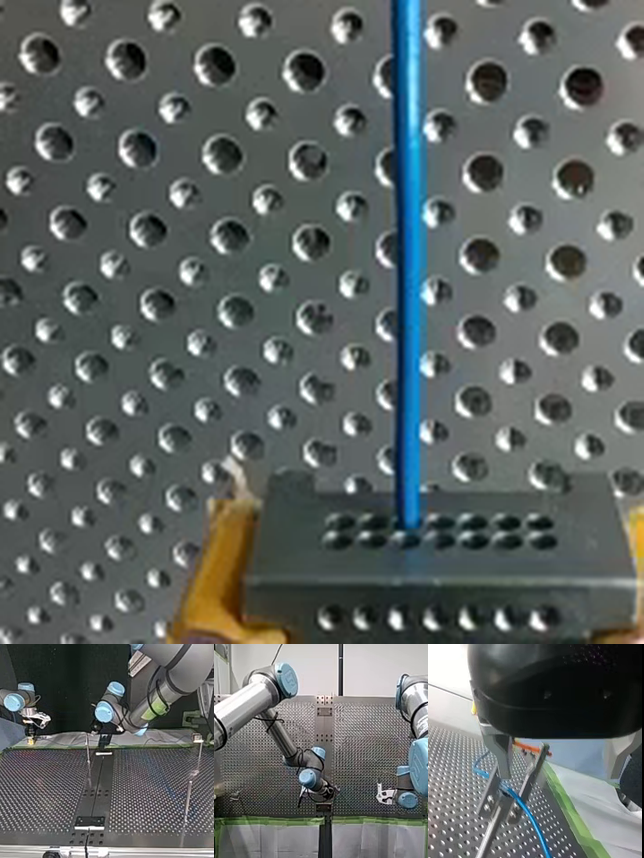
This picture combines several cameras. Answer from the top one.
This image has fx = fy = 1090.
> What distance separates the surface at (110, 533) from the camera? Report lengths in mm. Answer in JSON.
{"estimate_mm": 319}
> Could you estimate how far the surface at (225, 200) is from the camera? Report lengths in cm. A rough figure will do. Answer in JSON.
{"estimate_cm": 26}
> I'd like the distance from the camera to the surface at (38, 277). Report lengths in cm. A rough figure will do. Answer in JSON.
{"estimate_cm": 28}
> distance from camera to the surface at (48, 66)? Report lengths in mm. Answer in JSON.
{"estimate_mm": 260}
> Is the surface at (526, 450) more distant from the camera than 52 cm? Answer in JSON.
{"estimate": false}
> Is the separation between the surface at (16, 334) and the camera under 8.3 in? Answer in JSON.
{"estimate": false}
